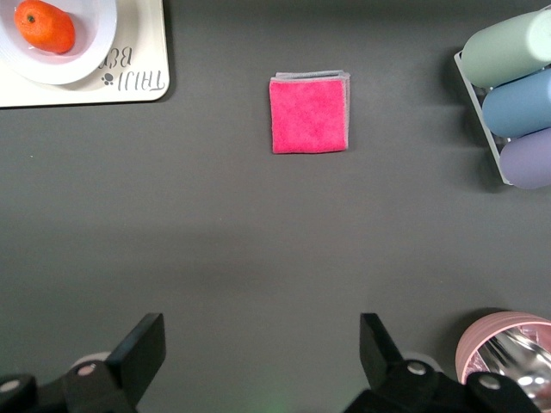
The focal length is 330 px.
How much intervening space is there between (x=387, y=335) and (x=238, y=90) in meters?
0.483

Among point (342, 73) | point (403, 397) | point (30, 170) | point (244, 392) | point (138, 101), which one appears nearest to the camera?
point (403, 397)

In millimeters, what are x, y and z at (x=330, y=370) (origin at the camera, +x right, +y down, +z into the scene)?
(97, 306, 622)

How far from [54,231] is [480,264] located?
76.1 centimetres

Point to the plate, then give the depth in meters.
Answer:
(85,54), 0.535 meters

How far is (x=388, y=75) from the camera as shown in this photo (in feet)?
1.684

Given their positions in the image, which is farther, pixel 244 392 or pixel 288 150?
pixel 244 392

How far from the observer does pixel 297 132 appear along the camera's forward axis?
525mm

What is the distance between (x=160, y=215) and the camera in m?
0.589

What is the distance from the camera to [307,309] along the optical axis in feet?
1.974

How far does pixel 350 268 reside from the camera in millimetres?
581

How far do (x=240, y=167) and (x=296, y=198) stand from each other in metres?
0.107

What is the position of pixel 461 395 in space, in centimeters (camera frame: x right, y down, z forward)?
(5.4, 5.6, 9.8)

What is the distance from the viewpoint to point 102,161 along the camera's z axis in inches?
22.77

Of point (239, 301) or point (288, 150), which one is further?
point (239, 301)

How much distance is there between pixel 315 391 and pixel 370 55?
602 mm

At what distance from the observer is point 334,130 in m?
0.519

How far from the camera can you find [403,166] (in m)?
0.539
